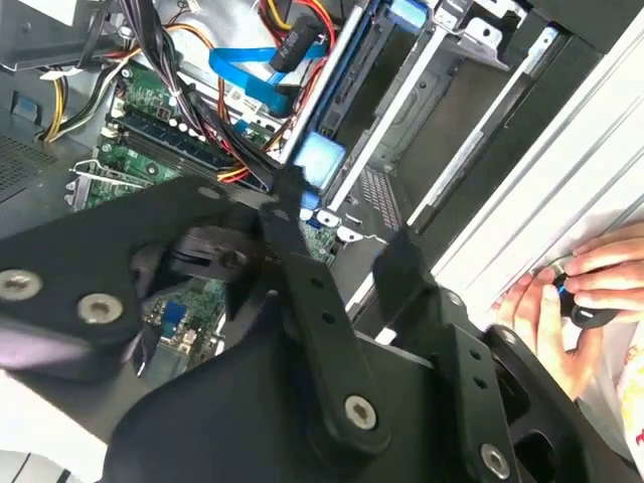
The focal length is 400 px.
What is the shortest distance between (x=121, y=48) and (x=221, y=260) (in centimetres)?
28.7

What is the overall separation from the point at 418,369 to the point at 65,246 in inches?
2.88

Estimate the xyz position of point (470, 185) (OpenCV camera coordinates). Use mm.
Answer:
(76, -27, 202)

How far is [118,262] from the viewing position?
0.07m

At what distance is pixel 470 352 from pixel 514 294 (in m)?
0.39

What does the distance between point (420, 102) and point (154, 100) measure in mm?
228

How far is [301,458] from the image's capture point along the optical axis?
60 mm

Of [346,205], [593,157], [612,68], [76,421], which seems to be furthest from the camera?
[593,157]

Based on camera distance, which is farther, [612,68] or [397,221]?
[612,68]

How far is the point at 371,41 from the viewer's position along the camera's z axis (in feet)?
0.63

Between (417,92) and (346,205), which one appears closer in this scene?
(346,205)

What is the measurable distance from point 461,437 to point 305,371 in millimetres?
29

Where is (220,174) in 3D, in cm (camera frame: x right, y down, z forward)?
(-7.5, -5.0, 30.4)

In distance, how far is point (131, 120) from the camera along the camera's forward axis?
13.18 inches

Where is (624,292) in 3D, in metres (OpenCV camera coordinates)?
(0.282, 0.049, 0.365)

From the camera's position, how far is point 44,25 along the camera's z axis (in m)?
0.22

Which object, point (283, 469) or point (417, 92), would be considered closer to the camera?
point (283, 469)

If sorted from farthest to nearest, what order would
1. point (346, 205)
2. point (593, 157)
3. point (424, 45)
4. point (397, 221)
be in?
point (593, 157), point (397, 221), point (346, 205), point (424, 45)

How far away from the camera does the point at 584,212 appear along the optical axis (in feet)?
1.30

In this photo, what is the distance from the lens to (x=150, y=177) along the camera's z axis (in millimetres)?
375

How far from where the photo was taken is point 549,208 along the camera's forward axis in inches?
15.58

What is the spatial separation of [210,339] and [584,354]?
39.6 centimetres

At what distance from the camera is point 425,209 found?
0.22 metres
